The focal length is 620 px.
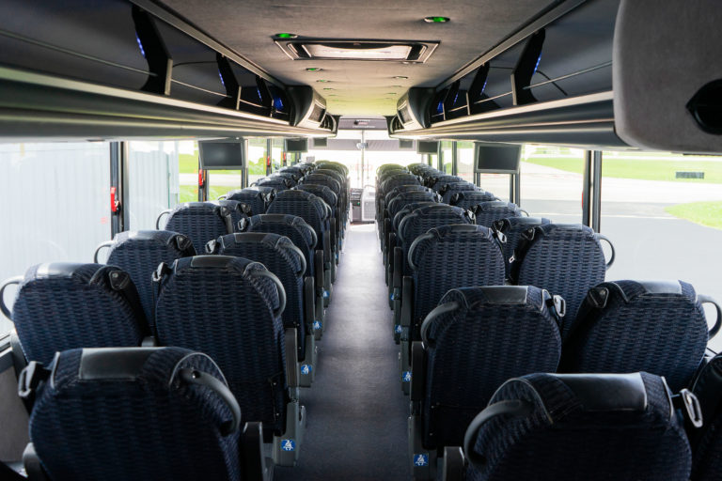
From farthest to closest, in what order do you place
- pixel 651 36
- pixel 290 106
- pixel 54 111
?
pixel 290 106
pixel 54 111
pixel 651 36

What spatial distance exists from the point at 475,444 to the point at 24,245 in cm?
439

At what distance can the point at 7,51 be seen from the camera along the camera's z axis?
3133 mm

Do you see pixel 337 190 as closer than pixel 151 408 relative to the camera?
No

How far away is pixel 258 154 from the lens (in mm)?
17688

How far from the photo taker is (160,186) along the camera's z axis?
8.99 m

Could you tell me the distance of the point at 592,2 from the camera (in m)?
3.44

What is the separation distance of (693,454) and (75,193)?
5713 mm

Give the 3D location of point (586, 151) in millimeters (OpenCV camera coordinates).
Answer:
(2512, -991, 6863)

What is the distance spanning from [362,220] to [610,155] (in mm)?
11659

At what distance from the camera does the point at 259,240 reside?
3.88 metres

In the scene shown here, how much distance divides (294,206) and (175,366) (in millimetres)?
5273

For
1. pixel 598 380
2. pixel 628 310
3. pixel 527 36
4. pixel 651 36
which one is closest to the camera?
pixel 651 36

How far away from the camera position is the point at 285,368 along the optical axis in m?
3.24

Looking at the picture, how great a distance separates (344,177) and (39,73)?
45.3ft

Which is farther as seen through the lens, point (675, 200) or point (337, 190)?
point (337, 190)

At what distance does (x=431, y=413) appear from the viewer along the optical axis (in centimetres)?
298

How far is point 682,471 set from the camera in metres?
1.52

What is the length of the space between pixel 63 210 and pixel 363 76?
12.3 feet

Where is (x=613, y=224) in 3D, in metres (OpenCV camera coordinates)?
(2.83, -0.17, 6.90)

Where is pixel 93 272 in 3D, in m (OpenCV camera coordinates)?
(-1.26, 0.15, 2.89)

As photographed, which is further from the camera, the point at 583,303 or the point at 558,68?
the point at 558,68

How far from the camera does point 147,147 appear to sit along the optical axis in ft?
27.1
